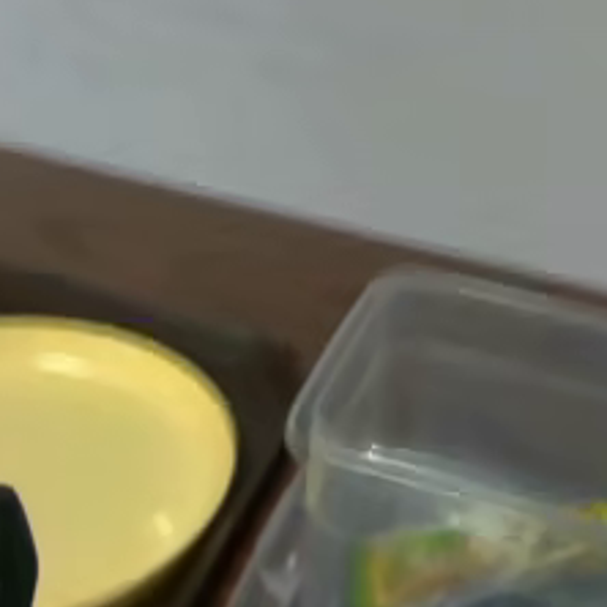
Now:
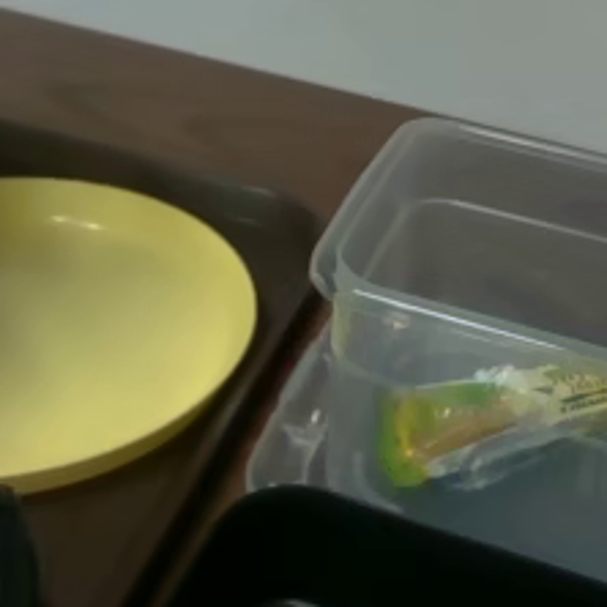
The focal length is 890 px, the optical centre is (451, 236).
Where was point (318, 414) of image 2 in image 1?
[294, 559]
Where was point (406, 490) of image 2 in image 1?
out of view
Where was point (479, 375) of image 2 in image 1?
[451, 521]
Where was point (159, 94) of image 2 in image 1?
[146, 231]
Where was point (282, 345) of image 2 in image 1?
[261, 488]
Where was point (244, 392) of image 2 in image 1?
[223, 538]
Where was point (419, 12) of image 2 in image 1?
[397, 152]
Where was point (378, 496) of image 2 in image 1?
out of view
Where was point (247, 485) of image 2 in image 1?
out of view
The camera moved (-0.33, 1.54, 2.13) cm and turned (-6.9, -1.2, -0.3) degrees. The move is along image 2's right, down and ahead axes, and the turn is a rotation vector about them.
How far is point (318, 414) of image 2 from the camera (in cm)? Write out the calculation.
In image 1: (294, 559)
Lens distortion: small
Without the rotation = (294, 559) rotated by (6.9, 1.2, 0.3) degrees = (317, 441)
Shift in y = 441 - 414 = 27 px
Pixels from centre = 441 - 236 = 205 px
Depth = (focal length × move down - pixels from centre × move ahead) / shift = (890 × 1.54 - 205 × 2.13) / 27 = (1370.6 - 436.65) / 27 = 933.95 / 27 = 34.6 cm
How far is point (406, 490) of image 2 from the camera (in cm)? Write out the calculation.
In image 1: out of view, so can't triangulate
Depth ≈ 30.3 cm
